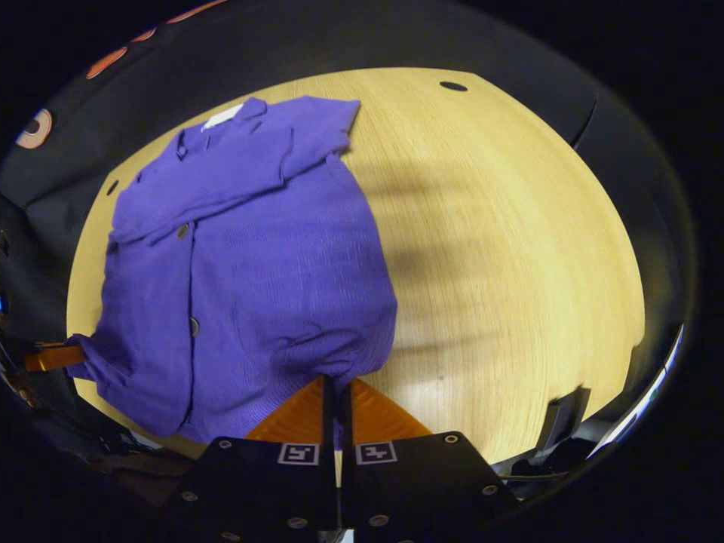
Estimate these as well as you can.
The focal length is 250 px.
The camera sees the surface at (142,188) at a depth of 28.1 cm.
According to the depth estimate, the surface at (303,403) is 10.8 cm from the camera.
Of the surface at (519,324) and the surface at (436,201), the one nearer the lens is the surface at (519,324).
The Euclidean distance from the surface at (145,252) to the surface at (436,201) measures 36.3 cm.
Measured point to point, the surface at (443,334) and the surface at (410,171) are 18.7 cm apart.
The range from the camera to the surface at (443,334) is 18.4 cm.
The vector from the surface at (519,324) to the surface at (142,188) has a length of 58.9 cm.
